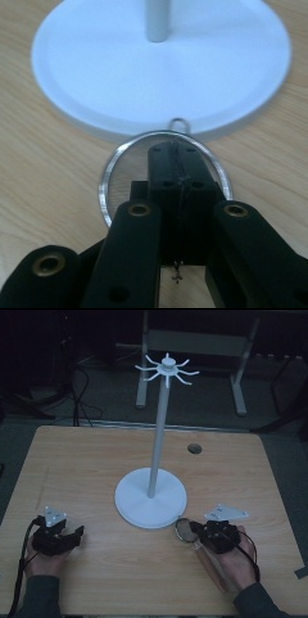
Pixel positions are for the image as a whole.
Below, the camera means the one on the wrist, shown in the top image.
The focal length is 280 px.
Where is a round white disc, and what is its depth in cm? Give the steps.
Pixel: (161, 63)
Edges: (32, 69), (288, 69)
Size in the image = 288 - 32 = 256 px
Real size ≈ 19.1 cm
Distance from the camera = focal length * real size / size in the image = 280 * 19.1 / 256 = 20.9 cm
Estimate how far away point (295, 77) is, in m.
0.214
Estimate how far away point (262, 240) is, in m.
0.062
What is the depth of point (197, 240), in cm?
8.3
